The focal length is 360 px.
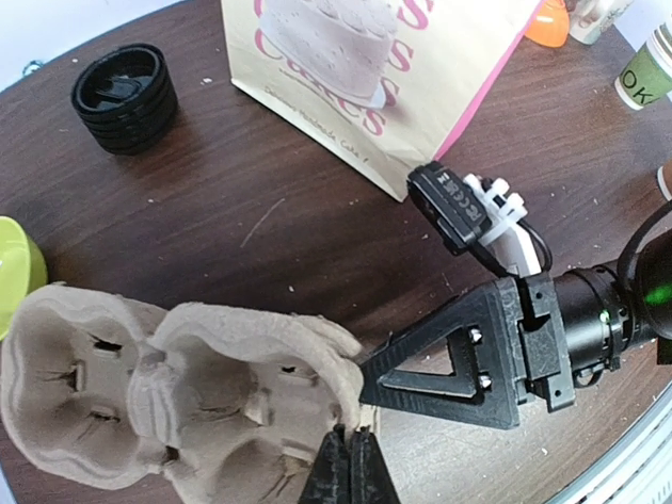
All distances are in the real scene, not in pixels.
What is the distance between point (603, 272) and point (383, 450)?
0.678 ft

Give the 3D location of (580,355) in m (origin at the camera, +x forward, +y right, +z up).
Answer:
(0.148, 0.125, -0.052)

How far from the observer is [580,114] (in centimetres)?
36.8

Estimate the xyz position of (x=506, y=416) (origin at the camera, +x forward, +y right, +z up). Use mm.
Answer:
(128, 71, -69)

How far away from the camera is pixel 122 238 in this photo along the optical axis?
0.928 ft

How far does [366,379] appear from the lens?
0.156 m

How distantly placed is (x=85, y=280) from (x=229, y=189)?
0.519 ft

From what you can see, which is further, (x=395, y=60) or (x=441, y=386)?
(x=395, y=60)

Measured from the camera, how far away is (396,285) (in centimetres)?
29.0

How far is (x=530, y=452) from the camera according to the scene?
258 millimetres

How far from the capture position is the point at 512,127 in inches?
13.65

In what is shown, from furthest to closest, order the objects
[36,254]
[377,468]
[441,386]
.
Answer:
[36,254] > [441,386] > [377,468]

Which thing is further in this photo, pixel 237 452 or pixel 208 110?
pixel 208 110

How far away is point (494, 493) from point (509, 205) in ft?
0.841

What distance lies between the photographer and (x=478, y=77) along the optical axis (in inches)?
6.20

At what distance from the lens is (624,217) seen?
1.091 ft

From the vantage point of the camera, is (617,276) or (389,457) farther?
(389,457)

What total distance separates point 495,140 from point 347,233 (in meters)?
0.193

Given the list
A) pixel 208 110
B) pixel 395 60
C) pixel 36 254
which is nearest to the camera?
pixel 395 60

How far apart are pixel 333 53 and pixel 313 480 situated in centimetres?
23.5

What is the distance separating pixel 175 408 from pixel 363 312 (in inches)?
6.75

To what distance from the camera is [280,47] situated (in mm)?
246

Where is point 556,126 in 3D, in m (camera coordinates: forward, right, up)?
(0.356, 0.262, 0.153)
